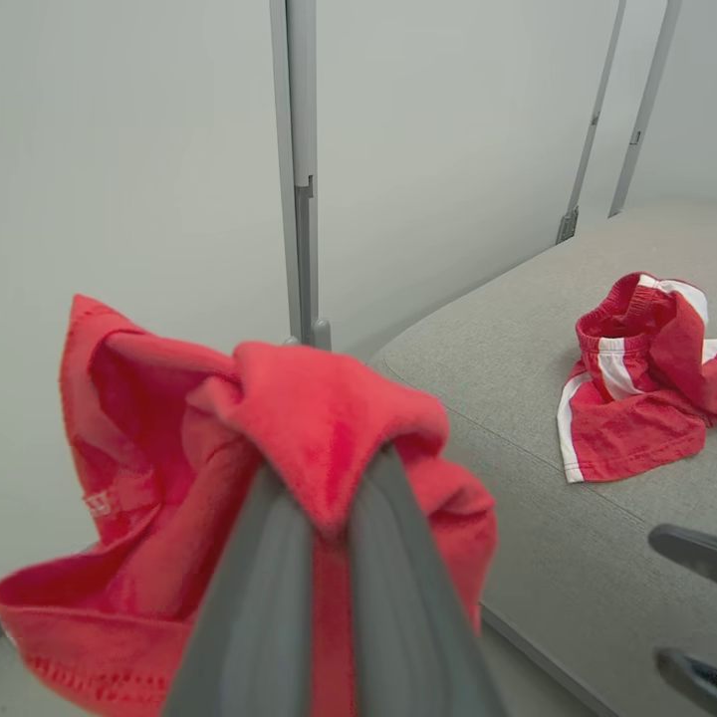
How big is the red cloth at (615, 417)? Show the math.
Actual span ≈ 17.0 cm
Opposite edges: (565, 465), (704, 333)
Span in the image = sqrt((704 - 565)^2 + (465 - 333)^2) = 192 px
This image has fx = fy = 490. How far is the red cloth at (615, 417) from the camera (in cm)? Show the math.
Depth = focal length * actual span / span in the image = 490 * 17.0 / 192 = 43.4 cm
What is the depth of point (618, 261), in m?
0.785
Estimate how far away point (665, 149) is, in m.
1.320
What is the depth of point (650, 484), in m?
0.426
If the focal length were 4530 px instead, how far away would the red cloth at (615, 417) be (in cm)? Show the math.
Depth = focal length * actual span / span in the image = 4530 * 17.0 / 192 = 401.1 cm
